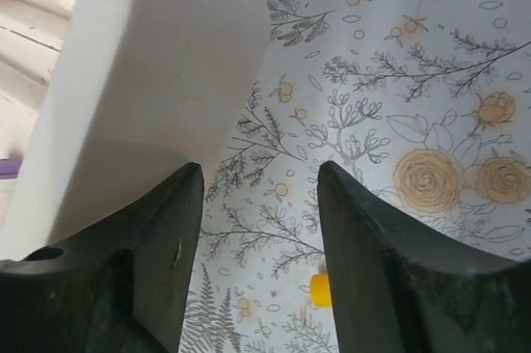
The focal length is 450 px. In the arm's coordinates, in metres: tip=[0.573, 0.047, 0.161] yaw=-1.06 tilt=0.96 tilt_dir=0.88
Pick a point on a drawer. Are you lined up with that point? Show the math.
Drawer: pixel (150, 75)
Going straight down, the gripper lands at: (371, 143)
Gap right in the image ≈ -0.005 m
Gap up in the image ≈ 0.028 m
Image right, in the arm's axes = (cos(yaw), sin(yaw)) = (cos(-1.06), sin(-1.06)) = (0.489, -0.872)
Image up, in the arm's axes = (-sin(yaw), cos(yaw)) = (0.872, 0.489)
Move = gap right × image right + gap up × image up = -0.005 × (0.489, -0.872) + 0.028 × (0.872, 0.489) = (0.022, 0.018) m
New position = tip + move = (0.573, 0.047) + (0.022, 0.018) = (0.595, 0.065) m
Length of the move = √(0.022² + 0.018²) = 0.028 m
Lined up (within 0.02 m)? 0.028 ≥ 0.02, so no
